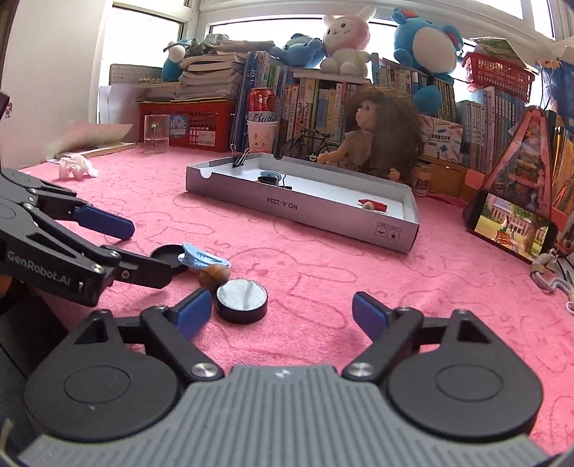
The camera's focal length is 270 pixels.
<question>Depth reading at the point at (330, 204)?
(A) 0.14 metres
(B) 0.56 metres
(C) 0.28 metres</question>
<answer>(C) 0.28 metres</answer>
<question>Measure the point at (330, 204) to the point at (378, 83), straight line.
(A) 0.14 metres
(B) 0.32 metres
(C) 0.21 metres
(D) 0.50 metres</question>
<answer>(D) 0.50 metres</answer>
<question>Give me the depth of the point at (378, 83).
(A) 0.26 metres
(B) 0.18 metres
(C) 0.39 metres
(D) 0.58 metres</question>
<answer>(D) 0.58 metres</answer>
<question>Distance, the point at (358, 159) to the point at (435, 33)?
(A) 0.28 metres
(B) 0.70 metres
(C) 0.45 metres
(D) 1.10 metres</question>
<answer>(C) 0.45 metres</answer>
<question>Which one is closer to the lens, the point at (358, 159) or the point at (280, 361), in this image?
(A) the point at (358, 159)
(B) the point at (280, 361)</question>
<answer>(B) the point at (280, 361)</answer>
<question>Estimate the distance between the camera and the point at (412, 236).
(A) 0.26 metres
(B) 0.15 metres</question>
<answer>(A) 0.26 metres</answer>
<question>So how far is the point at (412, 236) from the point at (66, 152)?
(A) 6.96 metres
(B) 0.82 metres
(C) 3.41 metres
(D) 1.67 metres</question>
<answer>(B) 0.82 metres</answer>
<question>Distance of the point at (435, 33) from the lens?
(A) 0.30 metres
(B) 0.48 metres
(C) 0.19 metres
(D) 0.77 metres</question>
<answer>(B) 0.48 metres</answer>
